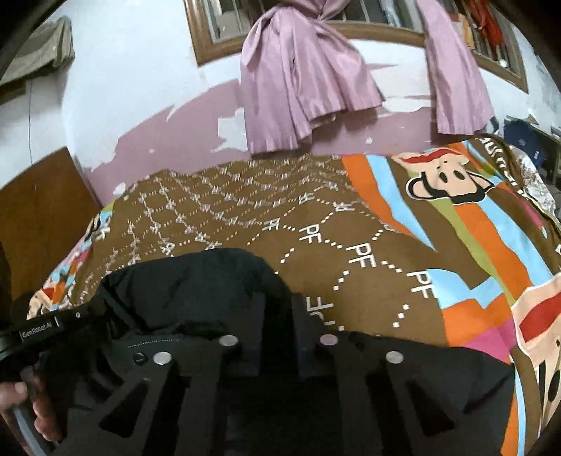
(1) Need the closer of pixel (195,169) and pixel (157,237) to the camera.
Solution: pixel (157,237)
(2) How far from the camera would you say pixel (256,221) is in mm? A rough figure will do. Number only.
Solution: 323
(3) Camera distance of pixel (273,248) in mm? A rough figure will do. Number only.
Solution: 249
